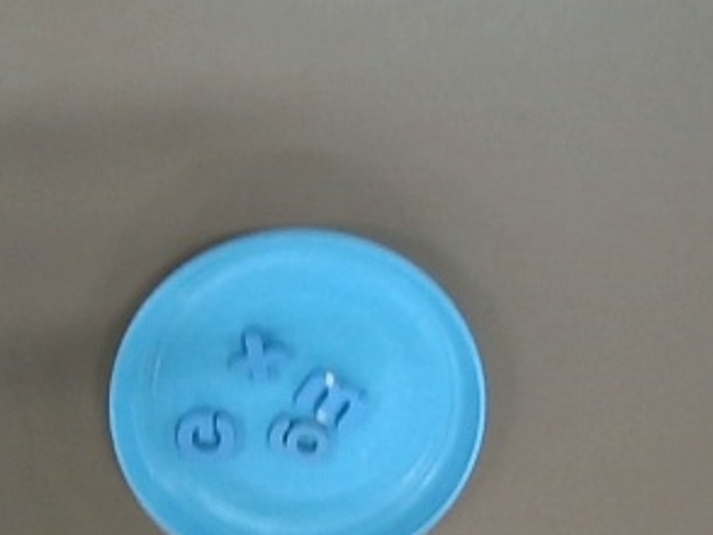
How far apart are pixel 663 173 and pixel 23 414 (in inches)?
14.37

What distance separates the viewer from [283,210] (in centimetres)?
49.0

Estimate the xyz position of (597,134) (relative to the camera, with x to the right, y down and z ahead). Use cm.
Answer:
(12.3, -6.7, 49.1)

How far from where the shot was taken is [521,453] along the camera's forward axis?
1.739 feet

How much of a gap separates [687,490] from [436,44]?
0.292 metres

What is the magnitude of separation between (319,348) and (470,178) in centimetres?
11.9

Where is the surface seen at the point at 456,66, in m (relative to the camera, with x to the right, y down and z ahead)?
(0.049, -0.099, 0.479)

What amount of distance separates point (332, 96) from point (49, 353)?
201 mm

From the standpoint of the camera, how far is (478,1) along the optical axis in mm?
472

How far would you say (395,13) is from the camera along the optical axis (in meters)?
0.471

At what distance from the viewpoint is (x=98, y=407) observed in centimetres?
50.8

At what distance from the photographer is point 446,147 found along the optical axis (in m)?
0.488

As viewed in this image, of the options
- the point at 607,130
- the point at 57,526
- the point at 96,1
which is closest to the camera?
the point at 96,1

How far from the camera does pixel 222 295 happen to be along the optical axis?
1.608 ft

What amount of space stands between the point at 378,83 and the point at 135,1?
0.405ft

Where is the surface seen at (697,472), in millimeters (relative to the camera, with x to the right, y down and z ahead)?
(198, 120, 539)

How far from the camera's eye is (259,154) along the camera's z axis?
48.3 centimetres

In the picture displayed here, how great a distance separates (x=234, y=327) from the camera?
1.632 ft

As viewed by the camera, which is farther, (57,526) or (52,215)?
(57,526)

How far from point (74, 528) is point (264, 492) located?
11.1cm

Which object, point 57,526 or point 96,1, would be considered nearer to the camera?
point 96,1

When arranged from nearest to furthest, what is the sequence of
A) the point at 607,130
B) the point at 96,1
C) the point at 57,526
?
the point at 96,1 → the point at 607,130 → the point at 57,526
